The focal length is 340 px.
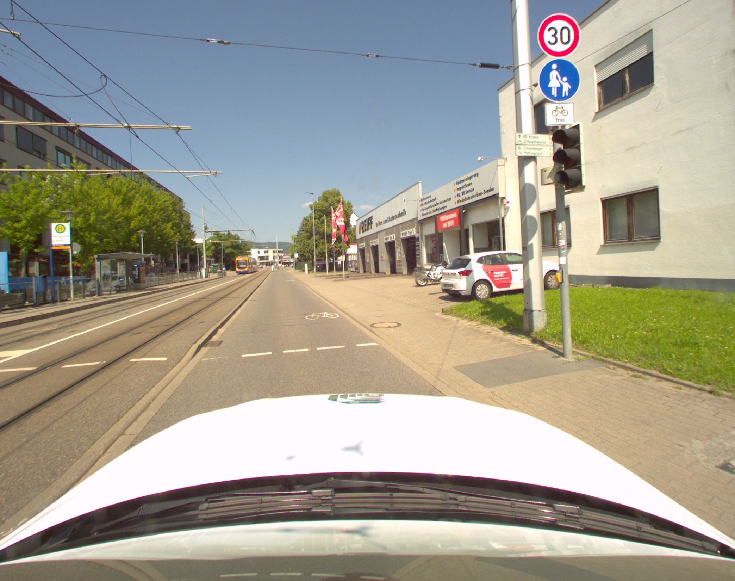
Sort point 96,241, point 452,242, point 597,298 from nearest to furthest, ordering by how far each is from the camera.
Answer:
point 597,298 → point 452,242 → point 96,241

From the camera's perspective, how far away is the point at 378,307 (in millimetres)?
11213

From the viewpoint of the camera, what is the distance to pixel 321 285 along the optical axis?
879 inches

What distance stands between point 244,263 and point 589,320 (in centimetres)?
6433

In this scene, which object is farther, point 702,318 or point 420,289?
point 420,289

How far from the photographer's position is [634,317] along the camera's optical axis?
602 centimetres

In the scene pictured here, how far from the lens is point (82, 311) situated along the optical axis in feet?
41.1

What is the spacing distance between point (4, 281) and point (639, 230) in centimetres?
2384

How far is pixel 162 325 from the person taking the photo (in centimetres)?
885

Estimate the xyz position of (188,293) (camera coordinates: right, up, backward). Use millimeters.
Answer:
(-10684, -165, -19900)

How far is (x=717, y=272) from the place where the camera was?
856 cm

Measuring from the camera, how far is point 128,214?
3083 centimetres

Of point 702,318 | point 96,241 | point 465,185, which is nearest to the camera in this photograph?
point 702,318

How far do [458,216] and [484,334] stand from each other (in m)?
13.3

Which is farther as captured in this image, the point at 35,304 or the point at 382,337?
the point at 35,304

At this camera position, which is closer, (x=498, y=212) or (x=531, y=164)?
(x=531, y=164)

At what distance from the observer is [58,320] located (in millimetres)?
10520

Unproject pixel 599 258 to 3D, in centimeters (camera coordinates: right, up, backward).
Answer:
(750, 106, -1142)

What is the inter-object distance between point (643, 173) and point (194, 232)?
4878cm

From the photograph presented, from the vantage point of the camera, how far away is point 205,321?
9.20 meters

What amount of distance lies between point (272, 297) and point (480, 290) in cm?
1032

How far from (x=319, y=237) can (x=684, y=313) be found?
147 ft

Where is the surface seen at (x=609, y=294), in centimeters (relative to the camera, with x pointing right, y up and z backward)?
(579, -6, -853)
